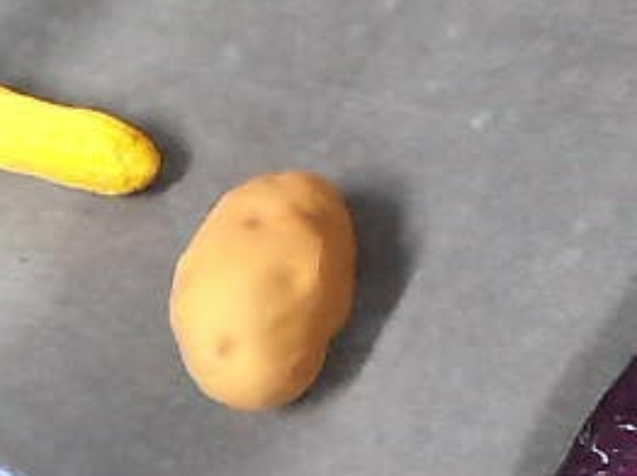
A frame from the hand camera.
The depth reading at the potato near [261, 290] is 385 mm.
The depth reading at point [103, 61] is 546 mm.
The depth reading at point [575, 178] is 418 mm.
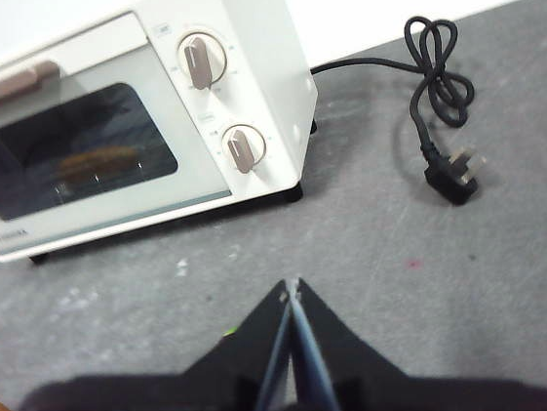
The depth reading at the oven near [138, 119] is 365 mm.
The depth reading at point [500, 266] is 262 mm.
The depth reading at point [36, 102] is 365 mm.
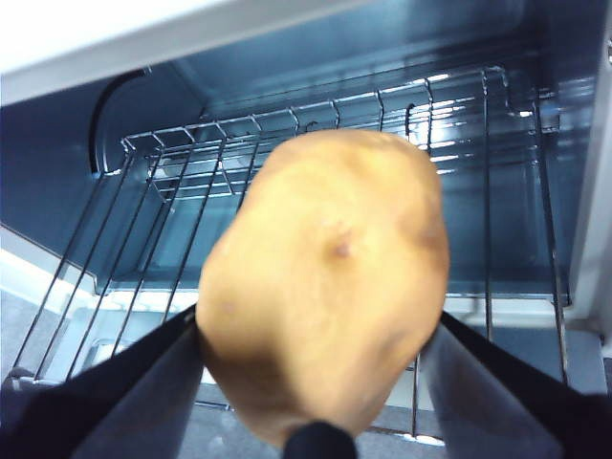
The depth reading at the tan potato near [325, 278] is 89 mm.
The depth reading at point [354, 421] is 93 mm.
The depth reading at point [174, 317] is 115 mm.
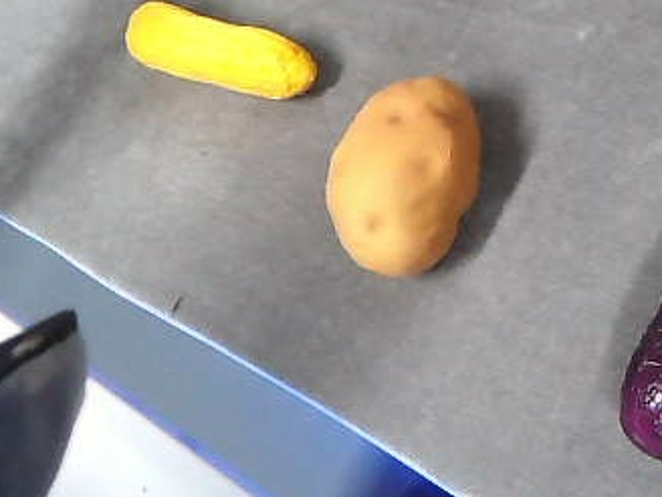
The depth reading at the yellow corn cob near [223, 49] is 490 mm.
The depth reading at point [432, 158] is 382 mm.
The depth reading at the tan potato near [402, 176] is 381 mm.
